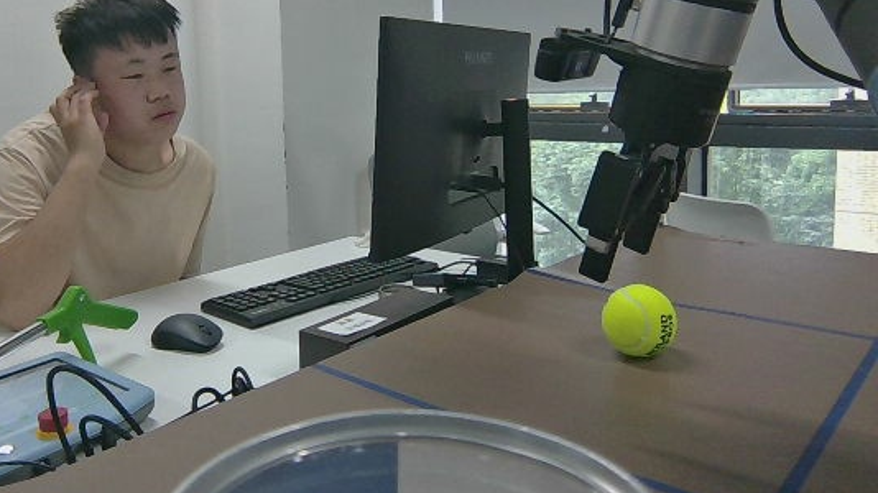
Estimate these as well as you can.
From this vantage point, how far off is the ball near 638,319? 70.8 cm.
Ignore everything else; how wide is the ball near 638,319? 6.7 cm.
